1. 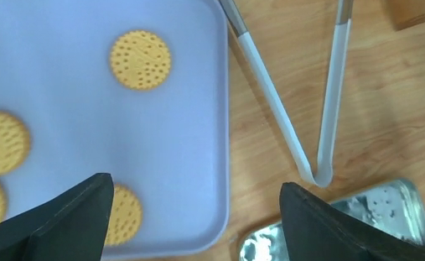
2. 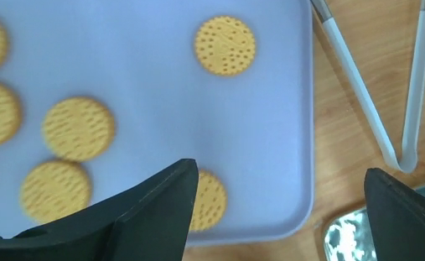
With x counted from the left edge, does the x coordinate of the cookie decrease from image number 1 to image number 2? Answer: No
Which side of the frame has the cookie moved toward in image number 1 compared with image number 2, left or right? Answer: Left
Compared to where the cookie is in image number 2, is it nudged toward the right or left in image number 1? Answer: Left
